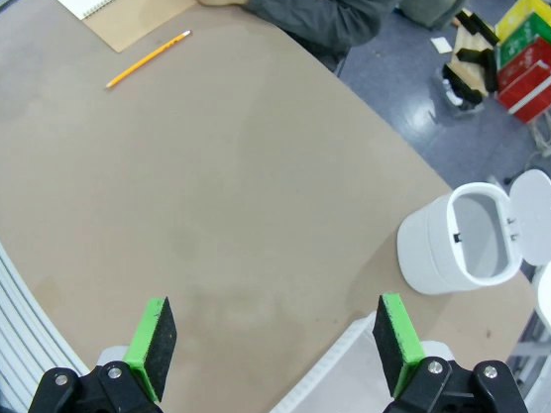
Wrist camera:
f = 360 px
Q: Pick the farther one: pixel (5, 309) or pixel (35, 224).
A. pixel (35, 224) B. pixel (5, 309)
A: B. pixel (5, 309)
Q: Find the distance between pixel (127, 0) and the camera.
A. 1132 mm B. 293 mm C. 576 mm D. 2224 mm
A: C. 576 mm
Q: Which is farther away in this picture, pixel (83, 342) or pixel (80, 174)?
A. pixel (80, 174) B. pixel (83, 342)
A: A. pixel (80, 174)
Q: Can you measure pixel (127, 0) to pixel (35, 224)?
A. 256 mm B. 450 mm C. 146 mm
A: B. 450 mm
Q: Let me know the depth of pixel (188, 196).
A. 989 mm B. 491 mm
A: B. 491 mm
Q: From the camera, how far is pixel (205, 177)?
A. 356 mm B. 503 mm
A: B. 503 mm
Q: Estimate the real-world distance between pixel (5, 309) and pixel (205, 177).
A. 105 mm B. 223 mm C. 471 mm D. 50 mm
A: C. 471 mm
